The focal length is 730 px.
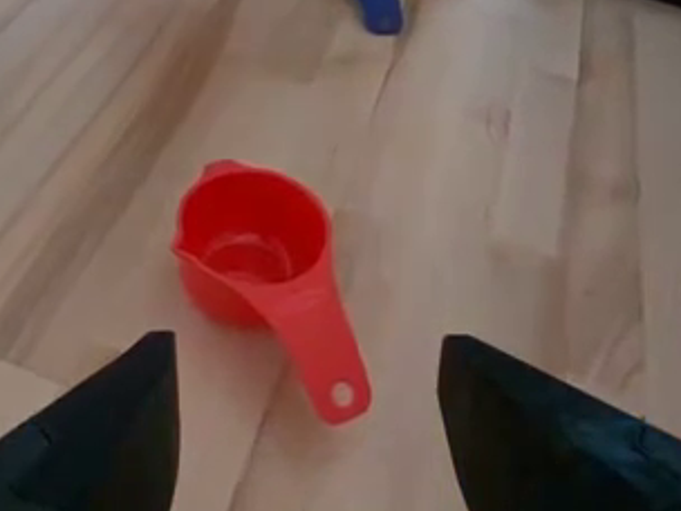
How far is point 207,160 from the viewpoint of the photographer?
1.441 ft

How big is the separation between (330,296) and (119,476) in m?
0.27

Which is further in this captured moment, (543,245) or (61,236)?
(543,245)

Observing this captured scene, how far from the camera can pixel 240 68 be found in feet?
1.64

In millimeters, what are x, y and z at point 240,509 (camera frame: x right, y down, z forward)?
(-44, 112, 316)

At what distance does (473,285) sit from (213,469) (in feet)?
0.61

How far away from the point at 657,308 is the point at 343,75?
0.831 ft

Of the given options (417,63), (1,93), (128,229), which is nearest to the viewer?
(128,229)

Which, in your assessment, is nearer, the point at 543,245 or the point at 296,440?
the point at 296,440

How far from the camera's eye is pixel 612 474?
6.9cm

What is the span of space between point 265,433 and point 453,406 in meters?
0.25

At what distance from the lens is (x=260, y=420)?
0.34 metres

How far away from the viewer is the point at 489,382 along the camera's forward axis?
0.301ft

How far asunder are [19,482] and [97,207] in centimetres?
36.0

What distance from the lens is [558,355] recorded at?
40.9 cm

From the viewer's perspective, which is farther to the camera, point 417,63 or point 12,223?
point 417,63

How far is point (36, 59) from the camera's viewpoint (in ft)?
1.51

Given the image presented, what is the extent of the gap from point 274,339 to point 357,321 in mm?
47

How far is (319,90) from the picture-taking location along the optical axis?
504mm

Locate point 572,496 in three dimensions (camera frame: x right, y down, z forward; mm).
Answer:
(23, 24, 75)

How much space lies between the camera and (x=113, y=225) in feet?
1.29

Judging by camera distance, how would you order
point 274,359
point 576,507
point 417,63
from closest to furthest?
point 576,507 < point 274,359 < point 417,63

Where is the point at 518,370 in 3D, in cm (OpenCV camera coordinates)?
(2.2, 1.5, 9.5)
